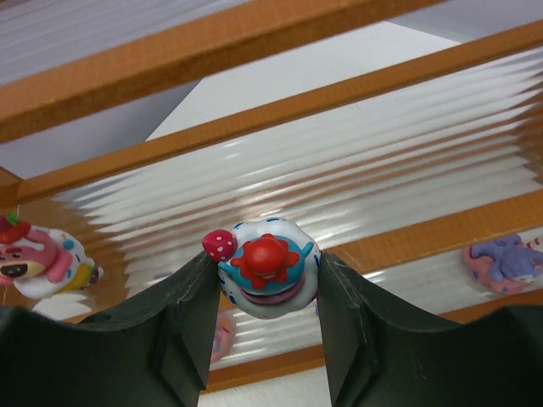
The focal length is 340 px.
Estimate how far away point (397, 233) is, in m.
0.196
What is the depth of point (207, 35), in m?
0.098
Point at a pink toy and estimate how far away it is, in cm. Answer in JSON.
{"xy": [223, 339], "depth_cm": 31.9}
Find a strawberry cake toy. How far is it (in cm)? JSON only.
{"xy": [268, 259], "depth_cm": 10.7}
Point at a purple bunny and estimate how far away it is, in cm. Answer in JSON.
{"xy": [517, 263], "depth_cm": 27.1}
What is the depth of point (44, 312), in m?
0.223
